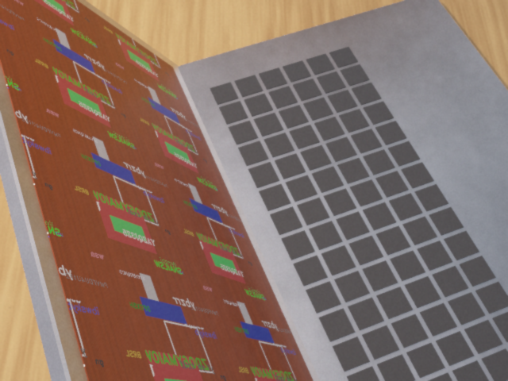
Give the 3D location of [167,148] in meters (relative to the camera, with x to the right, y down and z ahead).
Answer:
(-0.050, -0.024, 0.418)

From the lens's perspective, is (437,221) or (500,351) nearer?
(500,351)

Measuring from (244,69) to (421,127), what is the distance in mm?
136

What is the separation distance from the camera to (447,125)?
0.500m

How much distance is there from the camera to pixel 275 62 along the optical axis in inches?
20.93

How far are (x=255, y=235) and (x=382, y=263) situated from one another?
0.081 m

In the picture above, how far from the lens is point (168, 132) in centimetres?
43.4

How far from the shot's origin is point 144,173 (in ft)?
1.221

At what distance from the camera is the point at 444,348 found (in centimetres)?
41.1

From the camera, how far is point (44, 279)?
253 millimetres

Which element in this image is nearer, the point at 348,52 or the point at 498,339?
the point at 498,339

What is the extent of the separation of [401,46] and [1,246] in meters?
0.320

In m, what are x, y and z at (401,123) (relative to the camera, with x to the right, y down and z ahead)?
(0.103, -0.047, 0.501)

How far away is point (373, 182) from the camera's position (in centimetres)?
47.4

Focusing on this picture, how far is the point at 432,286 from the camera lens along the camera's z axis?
17.01 inches

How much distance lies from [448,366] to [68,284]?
0.239m

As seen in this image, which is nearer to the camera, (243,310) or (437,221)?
(243,310)
